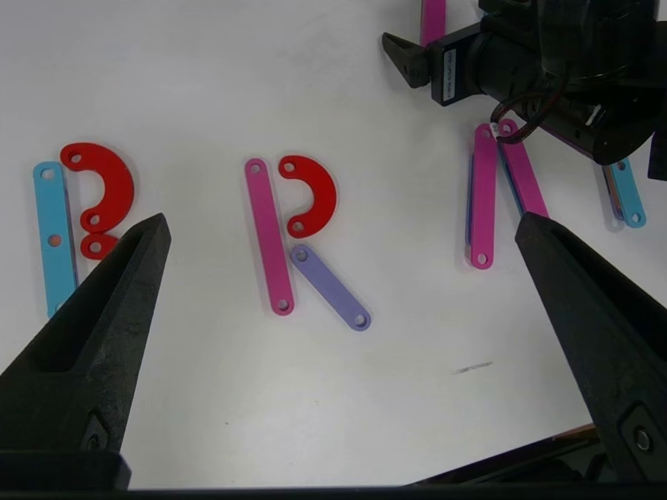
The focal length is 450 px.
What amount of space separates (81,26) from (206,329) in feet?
0.88

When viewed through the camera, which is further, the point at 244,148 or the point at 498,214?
the point at 498,214

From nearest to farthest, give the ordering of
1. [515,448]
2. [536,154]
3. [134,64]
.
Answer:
1. [134,64]
2. [515,448]
3. [536,154]

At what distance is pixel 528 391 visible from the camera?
0.39 m

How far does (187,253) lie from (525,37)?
286mm

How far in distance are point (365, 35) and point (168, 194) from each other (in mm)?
226

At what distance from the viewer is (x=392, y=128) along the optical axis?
398 mm

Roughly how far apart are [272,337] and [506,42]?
276 mm

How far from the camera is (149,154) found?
352 millimetres

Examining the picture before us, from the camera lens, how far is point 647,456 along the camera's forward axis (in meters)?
0.08

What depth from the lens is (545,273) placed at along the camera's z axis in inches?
4.45

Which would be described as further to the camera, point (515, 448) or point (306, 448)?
point (515, 448)

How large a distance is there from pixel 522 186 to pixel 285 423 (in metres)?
0.29

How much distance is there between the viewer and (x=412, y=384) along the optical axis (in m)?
0.37

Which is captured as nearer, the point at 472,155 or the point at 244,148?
the point at 244,148

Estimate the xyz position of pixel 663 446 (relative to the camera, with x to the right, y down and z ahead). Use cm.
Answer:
(5.4, 3.2, 7.6)

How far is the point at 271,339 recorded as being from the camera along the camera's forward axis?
1.161 ft

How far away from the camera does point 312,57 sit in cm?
39.1

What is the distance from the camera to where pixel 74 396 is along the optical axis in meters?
0.07

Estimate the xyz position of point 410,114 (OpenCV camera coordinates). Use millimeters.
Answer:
(68, -121, 403)

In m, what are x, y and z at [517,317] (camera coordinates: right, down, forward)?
(0.160, 0.059, 0.398)

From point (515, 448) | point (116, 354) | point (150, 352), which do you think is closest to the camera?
point (116, 354)

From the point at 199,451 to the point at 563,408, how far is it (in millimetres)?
307
